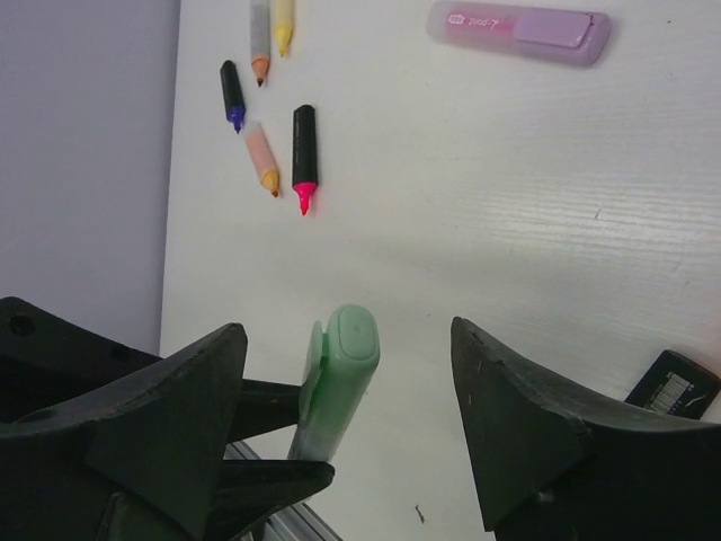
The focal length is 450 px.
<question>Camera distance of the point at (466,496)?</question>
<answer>Roughly 10.7 inches</answer>
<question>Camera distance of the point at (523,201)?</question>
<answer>Roughly 9.7 inches</answer>
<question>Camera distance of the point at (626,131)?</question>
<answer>Roughly 8.1 inches</answer>
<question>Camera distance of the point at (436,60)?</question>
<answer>Roughly 11.5 inches</answer>
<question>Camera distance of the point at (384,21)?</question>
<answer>Roughly 13.0 inches</answer>
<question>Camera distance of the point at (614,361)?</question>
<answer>Roughly 8.3 inches</answer>
